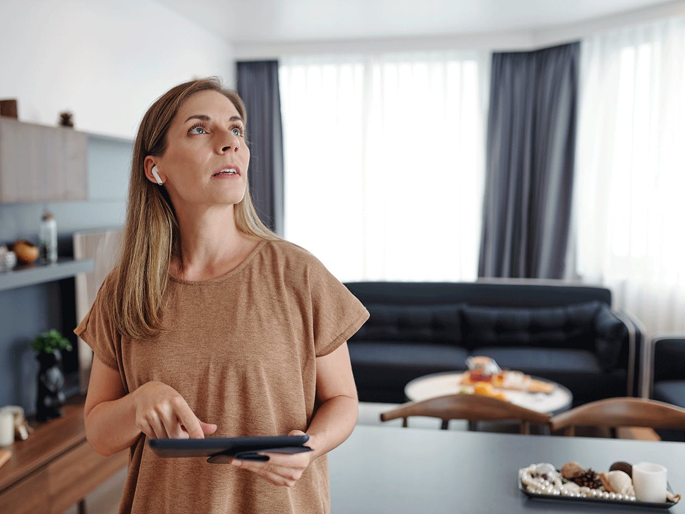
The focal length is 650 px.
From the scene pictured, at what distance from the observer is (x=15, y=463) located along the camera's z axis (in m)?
2.59

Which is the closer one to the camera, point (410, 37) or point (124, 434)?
point (124, 434)

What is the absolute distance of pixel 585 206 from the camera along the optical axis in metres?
5.50

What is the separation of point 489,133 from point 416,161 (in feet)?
2.28

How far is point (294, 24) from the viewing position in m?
5.33

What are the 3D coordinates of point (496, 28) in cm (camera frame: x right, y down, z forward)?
(131, -195, 551)

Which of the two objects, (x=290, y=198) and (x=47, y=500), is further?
(x=290, y=198)

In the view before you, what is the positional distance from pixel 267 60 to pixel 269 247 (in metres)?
5.27

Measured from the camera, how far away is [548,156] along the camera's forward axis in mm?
5597

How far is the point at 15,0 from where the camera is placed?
3042 mm

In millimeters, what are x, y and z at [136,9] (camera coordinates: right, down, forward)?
(-1367, -1636, 4283)

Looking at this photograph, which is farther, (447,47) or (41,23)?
(447,47)

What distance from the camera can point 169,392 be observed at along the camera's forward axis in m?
1.03

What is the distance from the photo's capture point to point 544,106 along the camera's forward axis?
563 centimetres

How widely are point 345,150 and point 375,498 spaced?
4978 mm

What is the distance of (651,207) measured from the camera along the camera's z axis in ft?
16.4

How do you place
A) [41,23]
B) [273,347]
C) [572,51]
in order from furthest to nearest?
[572,51]
[41,23]
[273,347]

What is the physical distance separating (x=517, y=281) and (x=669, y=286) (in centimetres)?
114

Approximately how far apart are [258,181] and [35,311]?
3230 mm

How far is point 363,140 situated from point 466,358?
8.15 ft

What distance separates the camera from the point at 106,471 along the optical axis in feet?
10.4

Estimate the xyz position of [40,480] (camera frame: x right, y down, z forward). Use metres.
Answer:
(-1.24, 0.92, 2.66)

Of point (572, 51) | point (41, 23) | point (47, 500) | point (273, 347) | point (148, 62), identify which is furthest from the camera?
point (572, 51)
